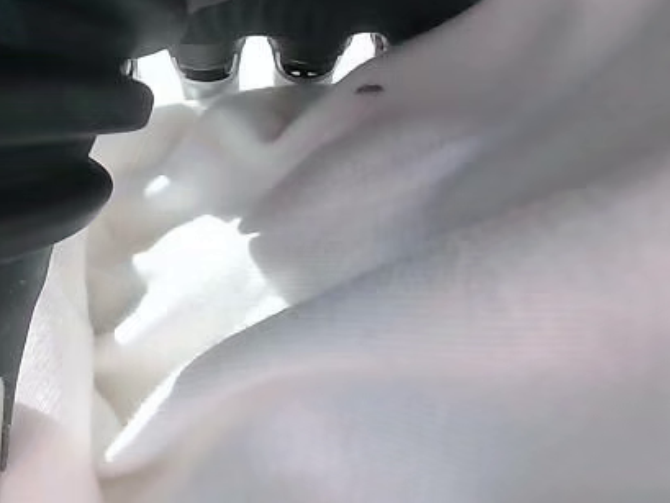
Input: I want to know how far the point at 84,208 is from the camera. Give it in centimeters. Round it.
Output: 7
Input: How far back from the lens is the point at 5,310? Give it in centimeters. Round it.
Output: 7
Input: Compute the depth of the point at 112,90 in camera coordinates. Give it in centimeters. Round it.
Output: 6
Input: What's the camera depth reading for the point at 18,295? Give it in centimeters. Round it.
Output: 7
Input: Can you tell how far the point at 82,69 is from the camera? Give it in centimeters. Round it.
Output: 6
